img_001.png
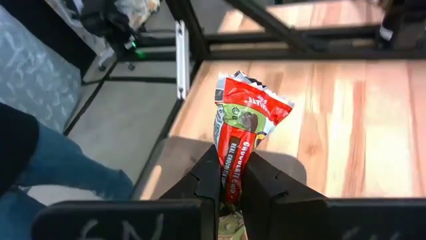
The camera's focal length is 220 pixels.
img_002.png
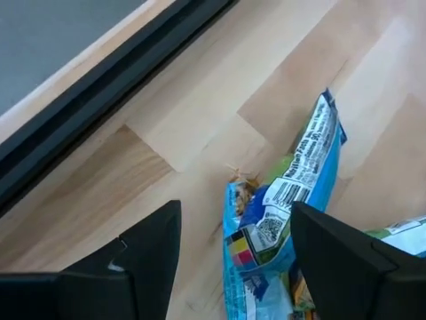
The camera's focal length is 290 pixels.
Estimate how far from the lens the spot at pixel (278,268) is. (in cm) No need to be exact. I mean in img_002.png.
roughly 12 cm
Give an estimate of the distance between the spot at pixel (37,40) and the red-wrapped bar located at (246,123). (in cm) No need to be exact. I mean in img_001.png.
roughly 229 cm
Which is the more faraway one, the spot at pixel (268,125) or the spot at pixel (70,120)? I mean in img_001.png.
the spot at pixel (70,120)
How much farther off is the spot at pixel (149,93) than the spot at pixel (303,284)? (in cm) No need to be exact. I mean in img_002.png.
roughly 3 cm
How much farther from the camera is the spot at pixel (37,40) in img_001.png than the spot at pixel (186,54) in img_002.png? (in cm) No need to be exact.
157 cm
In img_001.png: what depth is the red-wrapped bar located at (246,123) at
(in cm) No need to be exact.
roughly 8 cm
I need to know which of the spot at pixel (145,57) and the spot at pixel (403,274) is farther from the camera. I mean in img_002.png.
the spot at pixel (145,57)
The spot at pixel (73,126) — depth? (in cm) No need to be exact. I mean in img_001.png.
roughly 191 cm
